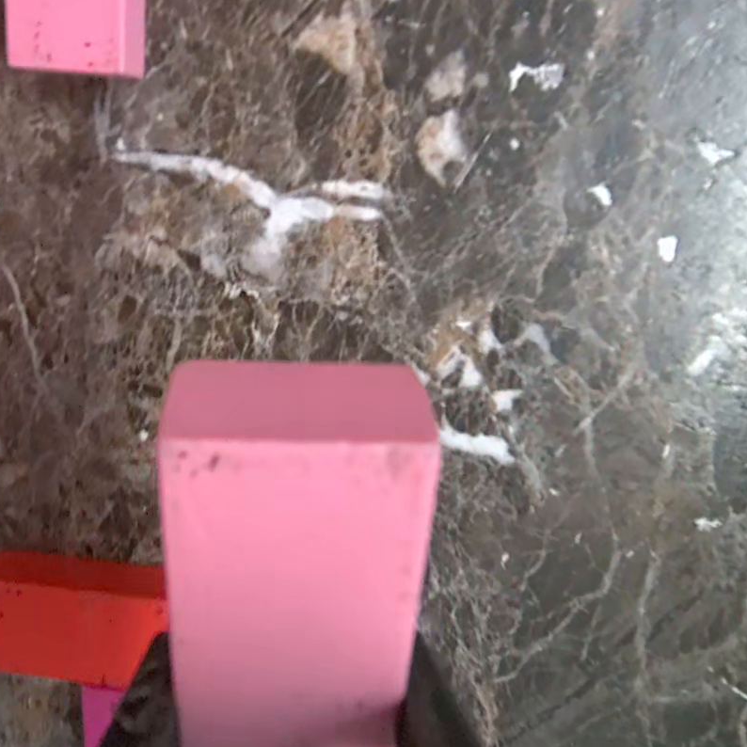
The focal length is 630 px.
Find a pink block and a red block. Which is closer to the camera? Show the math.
Pink block: at (301, 456), depth ~ 6.1 cm
Red block: at (70, 617), depth ~ 18.3 cm
Depths: 6.1 < 18.3
Answer: pink block
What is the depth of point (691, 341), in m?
0.159
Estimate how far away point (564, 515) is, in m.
0.173
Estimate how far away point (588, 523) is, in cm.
17.3
